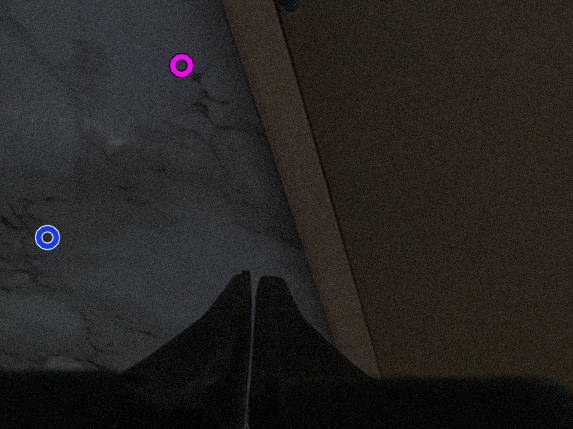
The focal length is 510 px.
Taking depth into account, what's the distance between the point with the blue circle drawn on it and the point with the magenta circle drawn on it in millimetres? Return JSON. {"result_mm": 80}
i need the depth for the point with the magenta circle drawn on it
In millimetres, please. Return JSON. {"result_mm": 167}
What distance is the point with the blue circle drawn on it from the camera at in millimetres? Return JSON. {"result_mm": 184}
